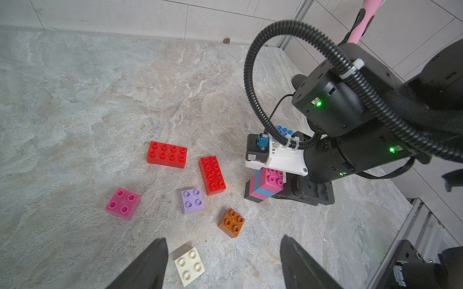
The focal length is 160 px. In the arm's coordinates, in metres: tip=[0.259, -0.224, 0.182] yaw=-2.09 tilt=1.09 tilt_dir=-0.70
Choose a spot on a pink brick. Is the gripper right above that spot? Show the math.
Pink brick: at (122, 204)
Where the gripper would land: (186, 256)
Offset right in the image ≈ -0.094 m
Offset up in the image ≈ 0.055 m
Image right, in the arm's axes = (cos(yaw), sin(yaw)) = (cos(-2.09), sin(-2.09)) = (-0.496, -0.868)
Image up, in the arm's axes = (-sin(yaw), cos(yaw)) = (0.868, -0.496)
Move = offset right × image right + offset up × image up = -0.094 × (-0.496, -0.868) + 0.055 × (0.868, -0.496) = (0.094, 0.054) m
Goal = tip + move = (0.259, -0.224) + (0.094, 0.054) = (0.353, -0.170) m
Distance to move = √(0.094² + 0.054²) = 0.108 m
Lined up (within 0.02 m)? 0.108 ≥ 0.02, so no
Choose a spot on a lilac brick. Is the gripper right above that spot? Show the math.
Lilac brick: at (192, 200)
Where the gripper would land: (186, 256)
Offset right in the image ≈ -0.002 m
Offset up in the image ≈ 0.069 m
Image right, in the arm's axes = (cos(yaw), sin(yaw)) = (cos(-2.09), sin(-2.09)) = (-0.496, -0.868)
Image up, in the arm's axes = (-sin(yaw), cos(yaw)) = (0.868, -0.496)
Move = offset right × image right + offset up × image up = -0.002 × (-0.496, -0.868) + 0.069 × (0.868, -0.496) = (0.061, -0.032) m
Goal = tip + move = (0.259, -0.224) + (0.061, -0.032) = (0.320, -0.256) m
Distance to move = √(0.061² + (-0.032)²) = 0.069 m
Lined up (within 0.02 m)? 0.069 ≥ 0.02, so no
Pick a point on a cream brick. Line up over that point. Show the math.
Cream brick: at (189, 265)
Where the gripper would land: (186, 256)
Offset right in the image ≈ 0.005 m
Offset up in the image ≈ -0.010 m
Image right, in the arm's axes = (cos(yaw), sin(yaw)) = (cos(-2.09), sin(-2.09)) = (-0.496, -0.868)
Image up, in the arm's axes = (-sin(yaw), cos(yaw)) = (0.868, -0.496)
Move = offset right × image right + offset up × image up = 0.005 × (-0.496, -0.868) + (-0.010) × (0.868, -0.496) = (-0.011, 0.001) m
Goal = tip + move = (0.259, -0.224) + (-0.011, 0.001) = (0.248, -0.223) m
Distance to move = √((-0.011)² + 0.001²) = 0.011 m
Lined up before moving (within 0.02 m)? 0.011 < 0.02, so yes
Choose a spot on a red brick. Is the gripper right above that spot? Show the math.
Red brick: at (212, 175)
Where the gripper would land: (186, 256)
Offset right in the image ≈ 0.030 m
Offset up in the image ≈ 0.114 m
Image right, in the arm's axes = (cos(yaw), sin(yaw)) = (cos(-2.09), sin(-2.09)) = (-0.496, -0.868)
Image up, in the arm's axes = (-sin(yaw), cos(yaw)) = (0.868, -0.496)
Move = offset right × image right + offset up × image up = 0.030 × (-0.496, -0.868) + 0.114 × (0.868, -0.496) = (0.084, -0.083) m
Goal = tip + move = (0.259, -0.224) + (0.084, -0.083) = (0.343, -0.307) m
Distance to move = √(0.084² + (-0.083)²) = 0.118 m
Lined up (within 0.02 m)? 0.118 ≥ 0.02, so no
